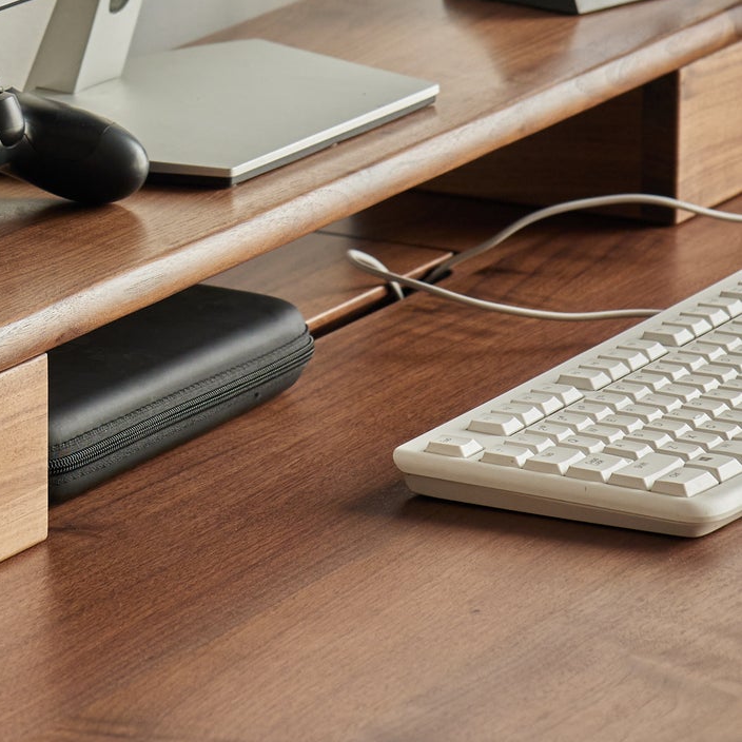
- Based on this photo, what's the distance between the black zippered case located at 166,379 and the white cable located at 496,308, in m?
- approx. 0.237 metres
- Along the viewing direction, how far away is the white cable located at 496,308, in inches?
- approx. 72.7 inches
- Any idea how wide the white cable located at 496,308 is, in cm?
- approx. 0.4 centimetres
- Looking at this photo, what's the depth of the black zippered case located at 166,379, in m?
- approx. 1.675 metres
